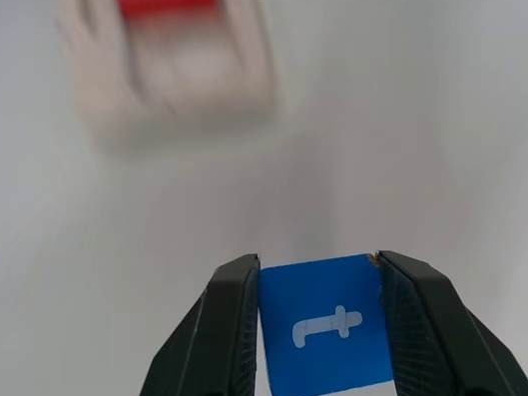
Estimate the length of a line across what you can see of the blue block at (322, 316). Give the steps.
Real size ≈ 3.2 cm
Edge pixels: (315, 261), (333, 391)
Size in pixels = sqrt((333 - 315)^2 + (391 - 261)^2) = 131 px
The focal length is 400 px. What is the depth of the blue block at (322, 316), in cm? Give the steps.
Depth = focal length * real size / size in pixels = 400 * 3.2 / 131 = 9.8 cm
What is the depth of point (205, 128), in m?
0.129
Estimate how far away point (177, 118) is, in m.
0.127
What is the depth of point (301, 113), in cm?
13.6
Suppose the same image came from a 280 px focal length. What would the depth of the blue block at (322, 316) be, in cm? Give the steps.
Depth = focal length * real size / size in pixels = 280 * 3.2 / 131 = 6.8 cm
